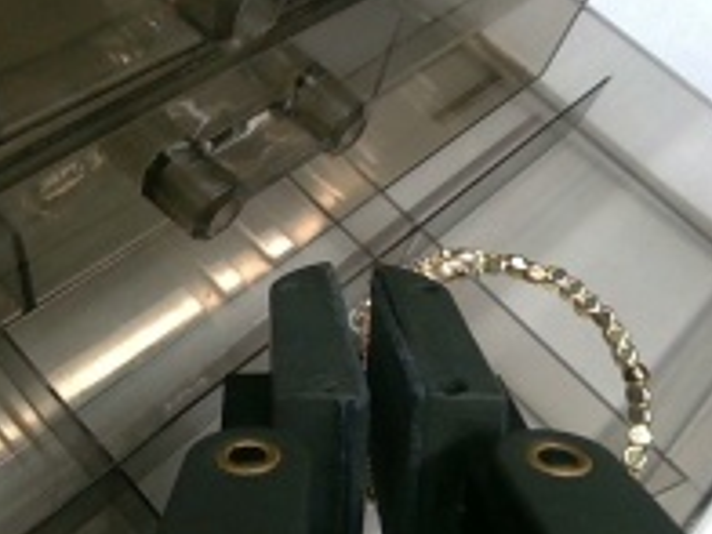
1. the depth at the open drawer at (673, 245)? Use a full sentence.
The z-distance from the camera to the open drawer at (673, 245) is 199 mm.
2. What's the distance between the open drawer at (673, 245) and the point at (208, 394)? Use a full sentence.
The vector from the open drawer at (673, 245) to the point at (208, 394) has a length of 120 mm.
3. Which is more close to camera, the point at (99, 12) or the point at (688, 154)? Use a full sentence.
In the comparison between the point at (99, 12) and the point at (688, 154), the closer to the camera is the point at (99, 12).
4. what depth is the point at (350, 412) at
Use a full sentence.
The estimated depth of the point at (350, 412) from the camera is 78 mm.
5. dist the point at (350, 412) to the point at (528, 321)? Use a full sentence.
The distance from the point at (350, 412) to the point at (528, 321) is 106 mm.
